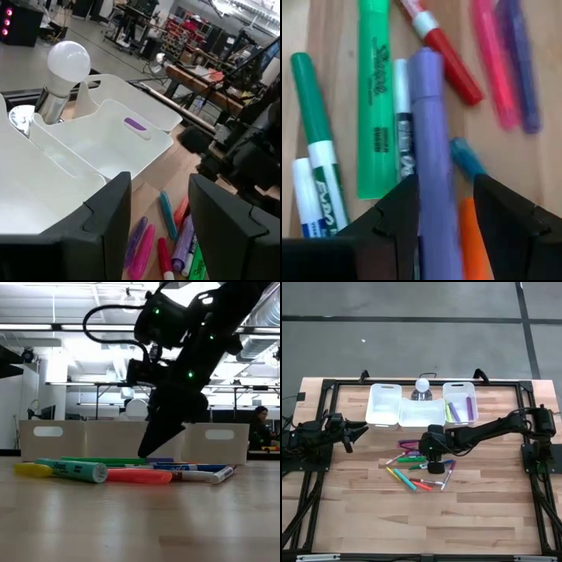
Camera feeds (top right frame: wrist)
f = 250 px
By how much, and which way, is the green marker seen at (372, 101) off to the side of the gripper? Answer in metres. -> Close to 0.036 metres to the left.
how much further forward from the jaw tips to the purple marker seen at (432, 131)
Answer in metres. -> Looks like 0.022 metres.
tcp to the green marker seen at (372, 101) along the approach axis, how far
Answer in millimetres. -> Roughly 24 millimetres.
